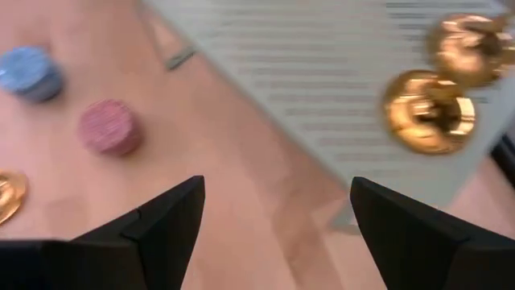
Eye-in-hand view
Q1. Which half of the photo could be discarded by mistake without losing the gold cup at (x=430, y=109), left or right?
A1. left

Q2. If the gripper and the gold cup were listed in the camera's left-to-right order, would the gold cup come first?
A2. no

